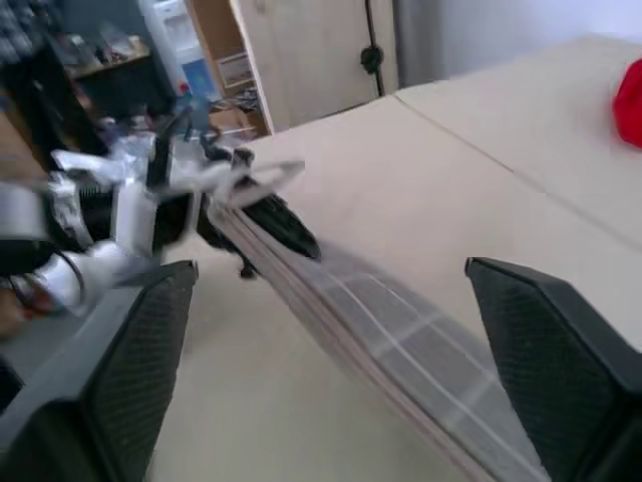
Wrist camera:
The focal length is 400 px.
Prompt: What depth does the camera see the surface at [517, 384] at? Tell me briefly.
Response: About 8.0cm.

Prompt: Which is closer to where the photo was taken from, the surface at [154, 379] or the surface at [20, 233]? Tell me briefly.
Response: The surface at [154, 379] is nearer the lens.

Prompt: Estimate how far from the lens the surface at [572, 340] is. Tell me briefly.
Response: 6.4cm.

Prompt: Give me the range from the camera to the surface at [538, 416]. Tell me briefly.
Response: Its depth is about 7.3cm.

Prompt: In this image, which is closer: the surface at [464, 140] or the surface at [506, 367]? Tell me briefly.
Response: That's the surface at [506, 367].

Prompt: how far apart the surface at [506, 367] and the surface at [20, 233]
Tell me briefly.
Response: I'd say 36.8cm.

